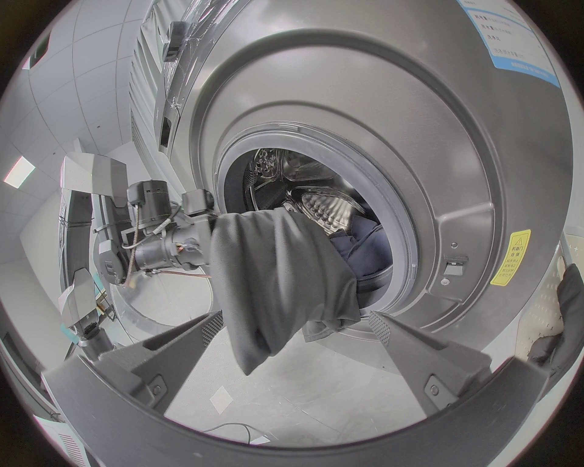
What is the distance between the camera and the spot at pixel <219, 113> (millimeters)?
135 millimeters

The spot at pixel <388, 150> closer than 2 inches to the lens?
No

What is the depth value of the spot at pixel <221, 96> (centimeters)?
11.7 centimeters

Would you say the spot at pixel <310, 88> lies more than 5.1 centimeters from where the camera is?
Yes

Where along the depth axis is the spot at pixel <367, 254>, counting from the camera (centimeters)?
31.3 centimeters

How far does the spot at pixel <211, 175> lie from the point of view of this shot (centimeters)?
23.2 centimeters

